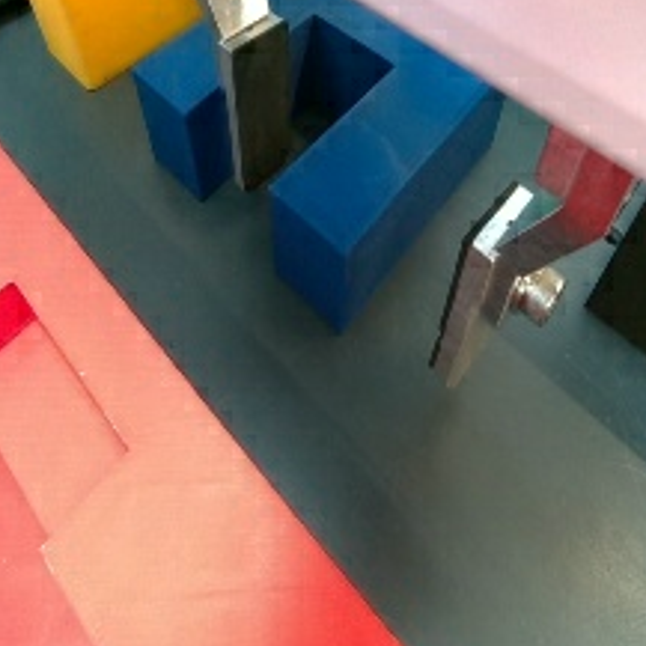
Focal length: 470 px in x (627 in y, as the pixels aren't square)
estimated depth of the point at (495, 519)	12.8 cm
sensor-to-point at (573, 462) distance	13.6 cm
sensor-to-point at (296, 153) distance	19.4 cm
